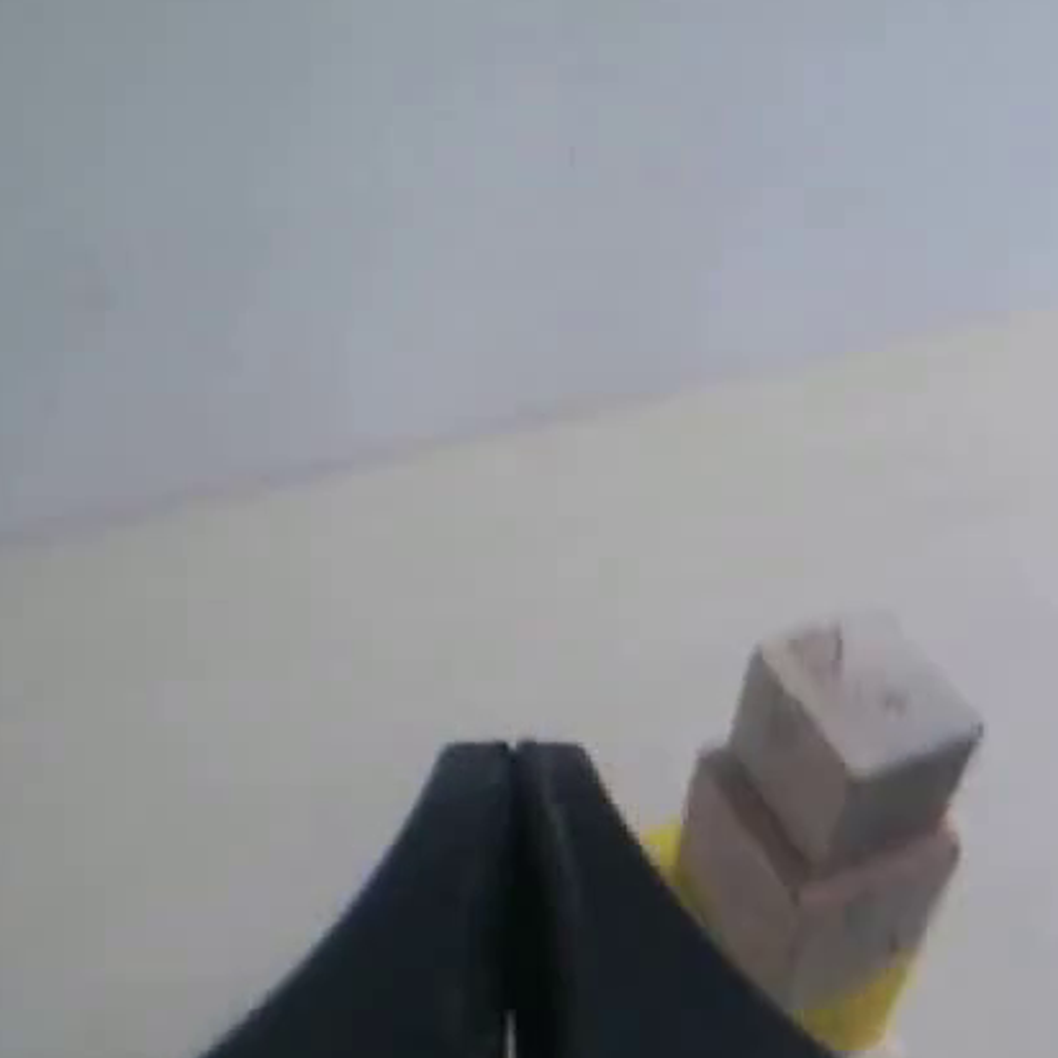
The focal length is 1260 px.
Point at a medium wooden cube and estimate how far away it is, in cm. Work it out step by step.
Pixel: (810, 936)
Edges: (680, 854), (924, 937)
Span in pixels = sqrt((924 - 680)^2 + (937 - 854)^2) = 258 px
Actual span ≈ 6.8 cm
Distance = focal length * actual span / span in pixels = 1260 * 6.8 / 258 = 33.2 cm
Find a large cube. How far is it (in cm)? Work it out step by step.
Pixel: (856, 738)
Edges: (790, 635), (919, 832)
Span in pixels = sqrt((919 - 790)^2 + (832 - 635)^2) = 235 px
Actual span ≈ 5.8 cm
Distance = focal length * actual span / span in pixels = 1260 * 5.8 / 235 = 31.1 cm
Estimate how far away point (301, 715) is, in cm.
58.5
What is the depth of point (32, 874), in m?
0.515
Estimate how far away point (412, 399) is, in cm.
67.9
